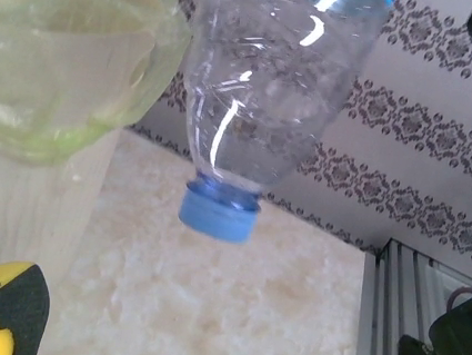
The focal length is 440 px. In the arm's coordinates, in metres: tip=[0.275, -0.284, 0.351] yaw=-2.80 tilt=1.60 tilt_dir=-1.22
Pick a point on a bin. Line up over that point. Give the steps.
Bin: at (34, 80)
Going straight down, the gripper lands: below the image
Offset right in the image ≈ -0.123 m
Offset up in the image ≈ 0.180 m
Image right, in the arm's axes = (cos(yaw), sin(yaw)) = (cos(-2.80), sin(-2.80)) = (-0.942, -0.335)
Image up, in the arm's axes = (-sin(yaw), cos(yaw)) = (0.335, -0.942)
Move = offset right × image right + offset up × image up = -0.123 × (-0.942, -0.335) + 0.180 × (0.335, -0.942) = (0.176, -0.128) m
Goal = tip + move = (0.275, -0.284) + (0.176, -0.128) = (0.451, -0.412) m
Length of the move = √(0.176² + (-0.128)²) = 0.218 m
Lined up already (within 0.02 m)? 0.218 ≥ 0.02, so no
